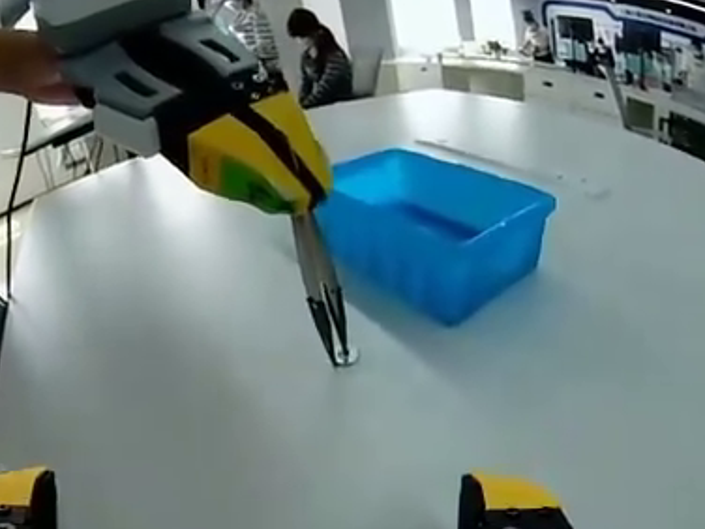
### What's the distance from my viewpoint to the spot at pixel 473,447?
154 millimeters

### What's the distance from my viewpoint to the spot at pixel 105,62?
133 millimeters

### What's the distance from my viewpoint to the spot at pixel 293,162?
144 millimeters

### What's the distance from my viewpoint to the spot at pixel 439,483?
140 millimeters

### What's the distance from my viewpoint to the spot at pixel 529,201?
268 millimeters

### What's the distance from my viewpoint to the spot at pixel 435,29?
4719 millimeters

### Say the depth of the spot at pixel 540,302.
238 millimeters

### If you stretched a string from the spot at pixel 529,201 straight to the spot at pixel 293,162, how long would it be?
197 millimeters

